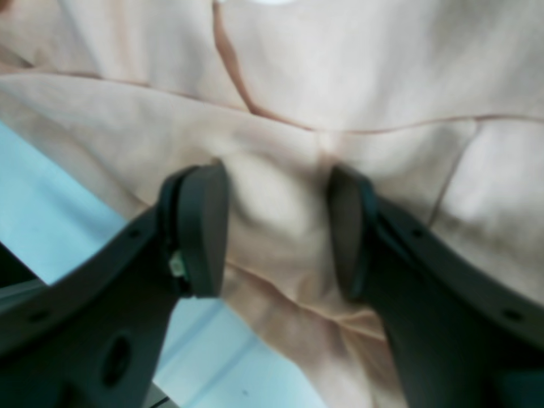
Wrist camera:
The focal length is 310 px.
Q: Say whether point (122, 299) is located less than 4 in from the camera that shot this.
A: yep
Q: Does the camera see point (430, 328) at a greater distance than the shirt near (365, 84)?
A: nope
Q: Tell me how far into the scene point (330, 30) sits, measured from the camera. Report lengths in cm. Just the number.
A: 10.6
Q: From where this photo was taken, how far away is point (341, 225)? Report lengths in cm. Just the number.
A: 10.4
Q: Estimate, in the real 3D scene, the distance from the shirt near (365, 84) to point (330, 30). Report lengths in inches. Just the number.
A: 0.9
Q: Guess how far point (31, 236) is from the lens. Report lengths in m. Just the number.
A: 0.214
